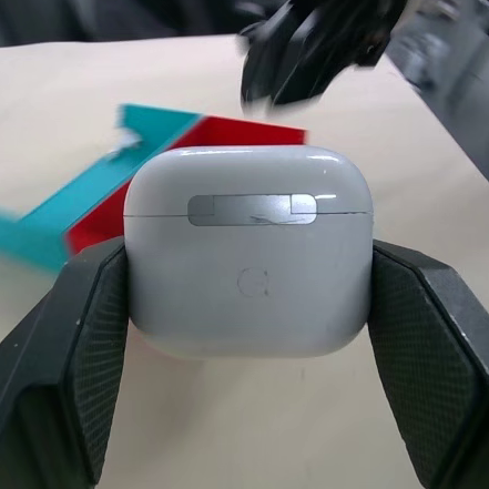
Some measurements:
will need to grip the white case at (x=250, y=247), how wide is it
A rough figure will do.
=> Around 5cm.
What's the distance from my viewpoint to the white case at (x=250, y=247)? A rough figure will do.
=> Around 9cm.
